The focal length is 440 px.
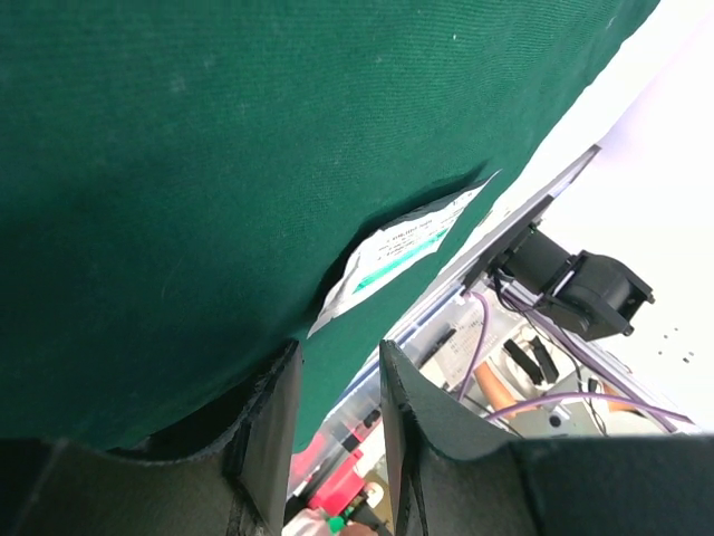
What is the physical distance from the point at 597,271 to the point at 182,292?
481mm

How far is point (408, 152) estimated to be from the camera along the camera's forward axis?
0.107m

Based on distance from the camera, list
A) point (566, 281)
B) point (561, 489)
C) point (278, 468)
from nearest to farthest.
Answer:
point (561, 489) → point (278, 468) → point (566, 281)

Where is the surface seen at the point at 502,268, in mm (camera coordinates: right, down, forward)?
(165, -4, 519)

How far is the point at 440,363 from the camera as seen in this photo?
104.1 cm

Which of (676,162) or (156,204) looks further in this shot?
(676,162)

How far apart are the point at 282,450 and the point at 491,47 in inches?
4.31

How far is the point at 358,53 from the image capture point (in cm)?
6.6

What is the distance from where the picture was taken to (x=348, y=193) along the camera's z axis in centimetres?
9.7

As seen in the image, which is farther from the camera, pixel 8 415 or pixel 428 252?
pixel 428 252

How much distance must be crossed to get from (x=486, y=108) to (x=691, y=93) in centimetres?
63.7

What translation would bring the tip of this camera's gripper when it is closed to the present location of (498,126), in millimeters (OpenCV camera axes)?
(56, -76, 5)

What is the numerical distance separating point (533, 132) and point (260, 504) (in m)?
0.192

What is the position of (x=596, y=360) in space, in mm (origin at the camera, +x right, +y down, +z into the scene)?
(402, 153, 748)

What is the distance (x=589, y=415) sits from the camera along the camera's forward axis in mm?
861

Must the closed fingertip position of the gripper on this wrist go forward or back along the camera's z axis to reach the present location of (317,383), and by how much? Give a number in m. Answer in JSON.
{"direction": "forward", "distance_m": 0.068}

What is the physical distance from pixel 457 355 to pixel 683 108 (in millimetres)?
630

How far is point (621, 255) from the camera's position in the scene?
29.13 inches

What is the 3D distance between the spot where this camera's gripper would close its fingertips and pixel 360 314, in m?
0.042

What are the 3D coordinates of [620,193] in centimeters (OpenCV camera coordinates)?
(41.5, -12.6, 69.7)

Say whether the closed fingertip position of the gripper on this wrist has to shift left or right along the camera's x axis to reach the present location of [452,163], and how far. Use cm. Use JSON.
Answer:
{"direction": "right", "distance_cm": 3.7}

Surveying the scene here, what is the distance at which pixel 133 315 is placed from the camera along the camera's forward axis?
0.068 metres

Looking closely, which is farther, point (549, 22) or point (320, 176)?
point (549, 22)

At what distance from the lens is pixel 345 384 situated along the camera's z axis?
0.273 metres

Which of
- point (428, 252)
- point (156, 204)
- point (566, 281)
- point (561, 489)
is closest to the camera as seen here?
point (561, 489)

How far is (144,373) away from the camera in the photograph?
0.083 m

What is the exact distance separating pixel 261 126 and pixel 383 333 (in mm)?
206
